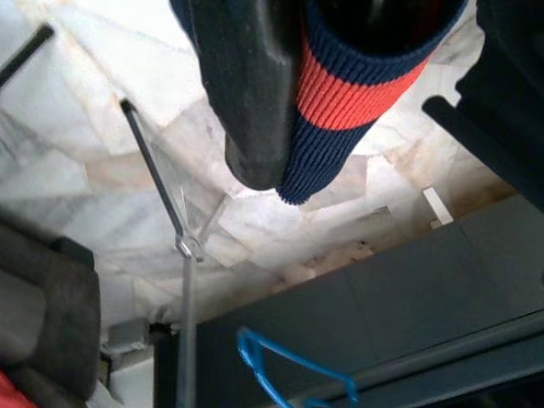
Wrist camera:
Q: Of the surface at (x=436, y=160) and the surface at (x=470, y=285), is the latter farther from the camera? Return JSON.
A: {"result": false}
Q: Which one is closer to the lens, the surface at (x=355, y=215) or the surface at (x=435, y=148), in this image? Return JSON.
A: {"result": "surface at (x=435, y=148)"}
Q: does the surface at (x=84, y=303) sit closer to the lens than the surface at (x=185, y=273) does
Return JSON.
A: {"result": false}
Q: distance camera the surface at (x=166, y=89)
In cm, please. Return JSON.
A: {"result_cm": 83.0}
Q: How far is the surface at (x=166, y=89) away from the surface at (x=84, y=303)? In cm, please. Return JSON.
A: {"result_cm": 62.3}
